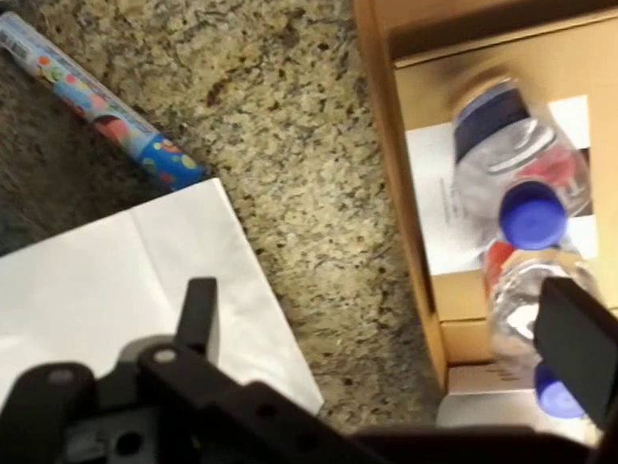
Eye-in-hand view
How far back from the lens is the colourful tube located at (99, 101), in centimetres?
It's 51.4 cm away.

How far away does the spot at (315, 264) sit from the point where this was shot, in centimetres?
Around 56.5 cm.

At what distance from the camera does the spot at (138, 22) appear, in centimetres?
50.7 cm, roughly.

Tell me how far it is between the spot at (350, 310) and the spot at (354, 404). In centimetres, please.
That's roughly 11.5 cm.

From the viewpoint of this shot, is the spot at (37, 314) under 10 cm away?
no

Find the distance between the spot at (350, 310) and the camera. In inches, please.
I'd say 22.7 in.

